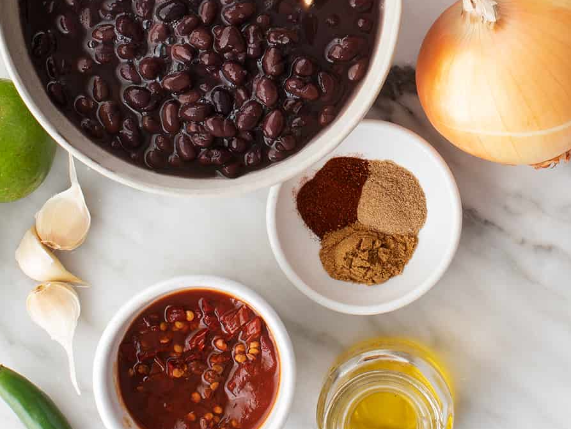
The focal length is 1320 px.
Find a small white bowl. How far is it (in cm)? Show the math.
Position in the image: (128, 424)
Endpoints: (101, 417), (290, 348)
Span in pixels = √((290 - 101)² + (417 - 348)²) = 201 px
Real span ≈ 9.9 cm
Distance from the camera = focal length · real span / span in pixels = 1320 · 9.9 / 201 = 65.0 cm
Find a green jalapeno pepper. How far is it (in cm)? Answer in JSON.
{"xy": [38, 422], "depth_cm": 67.2}
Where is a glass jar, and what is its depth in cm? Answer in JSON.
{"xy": [386, 410], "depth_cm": 67.7}
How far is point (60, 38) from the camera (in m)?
0.578
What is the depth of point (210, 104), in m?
0.579
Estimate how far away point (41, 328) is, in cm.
68.8
